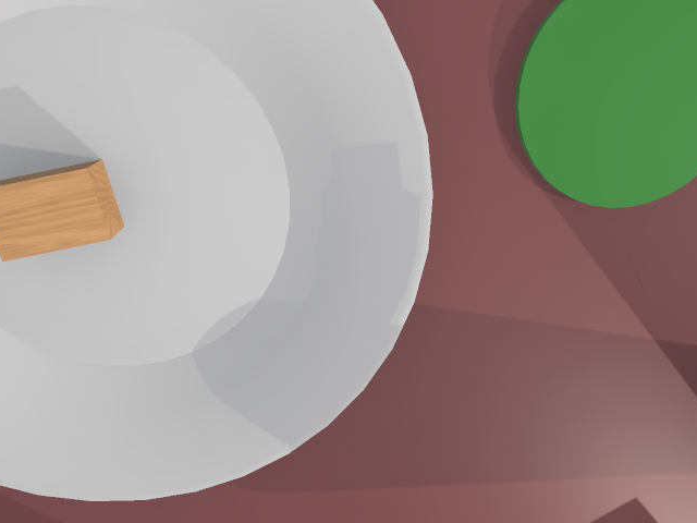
1. In this image, which is closer: the block located at (50, 210) or the spot at pixel (560, 259)?
block located at (50, 210)
2. the depth at the spot at pixel (195, 58), in millimetres? Number only.
209
3. depth of the coaster located at (631, 95)
(Unit: millimetres) Number only.
225
4. Which is closer: the spot at pixel (162, 402), the spot at pixel (4, 124)?
spot at pixel (4, 124)
5. I'm wondering how far the block located at (50, 210) is from the coaster located at (631, 95). (Unit: millimetres) Number only.
210
6. Estimate the true distance between the spot at pixel (465, 326) and the plate located at (205, 263). (Unit: millimetres) Number only.
110
